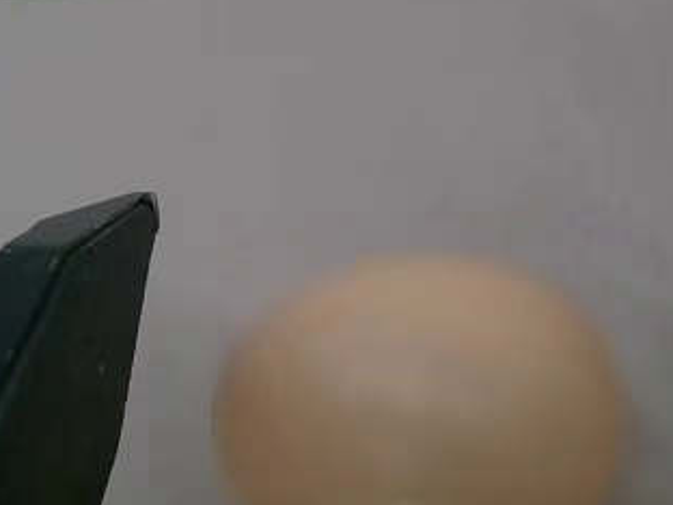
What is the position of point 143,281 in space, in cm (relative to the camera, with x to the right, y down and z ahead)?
(-2.1, 0.3, 9.6)

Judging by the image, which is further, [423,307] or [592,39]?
[592,39]

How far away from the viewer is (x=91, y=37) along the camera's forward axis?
0.18m

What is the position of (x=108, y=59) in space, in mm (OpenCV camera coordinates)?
(-47, -40, 175)

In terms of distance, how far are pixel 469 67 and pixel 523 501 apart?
0.09m

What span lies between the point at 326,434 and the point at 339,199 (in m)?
0.05

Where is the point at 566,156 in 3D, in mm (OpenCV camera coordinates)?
(42, -18, 153)

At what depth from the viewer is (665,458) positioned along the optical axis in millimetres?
108

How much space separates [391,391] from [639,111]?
0.09 meters

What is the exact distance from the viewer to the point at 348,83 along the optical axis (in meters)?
0.17

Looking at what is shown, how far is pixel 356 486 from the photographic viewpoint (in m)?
0.10

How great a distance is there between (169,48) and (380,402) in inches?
4.05

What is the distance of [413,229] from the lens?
0.461 ft

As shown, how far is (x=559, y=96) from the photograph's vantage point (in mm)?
162

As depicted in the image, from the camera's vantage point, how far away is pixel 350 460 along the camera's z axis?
0.10 metres

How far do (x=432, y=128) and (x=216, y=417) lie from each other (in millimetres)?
75

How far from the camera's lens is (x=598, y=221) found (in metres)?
0.14

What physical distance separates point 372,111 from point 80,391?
0.10 meters

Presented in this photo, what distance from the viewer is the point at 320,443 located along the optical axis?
10.2 cm
